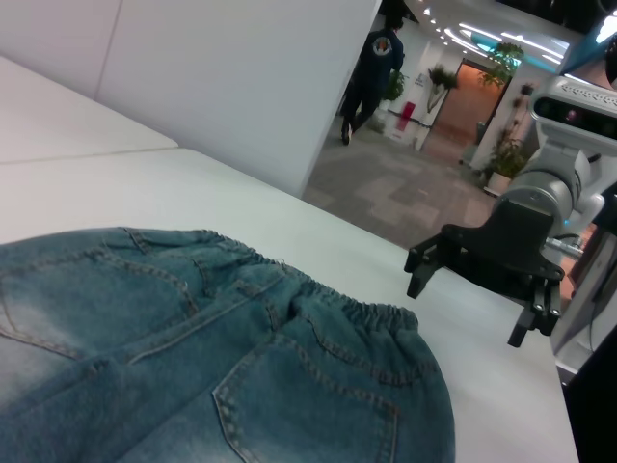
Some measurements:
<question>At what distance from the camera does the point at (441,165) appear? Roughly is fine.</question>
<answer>599 centimetres</answer>
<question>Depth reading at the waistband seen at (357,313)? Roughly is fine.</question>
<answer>49 centimetres</answer>
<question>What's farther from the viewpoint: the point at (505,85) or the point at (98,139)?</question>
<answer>the point at (505,85)</answer>
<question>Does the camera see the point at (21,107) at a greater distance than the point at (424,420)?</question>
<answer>yep</answer>
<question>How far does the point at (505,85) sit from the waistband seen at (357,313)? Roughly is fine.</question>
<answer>553 centimetres</answer>
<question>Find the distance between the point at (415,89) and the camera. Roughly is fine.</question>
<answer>573 centimetres</answer>
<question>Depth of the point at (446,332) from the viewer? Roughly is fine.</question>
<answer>61 centimetres</answer>
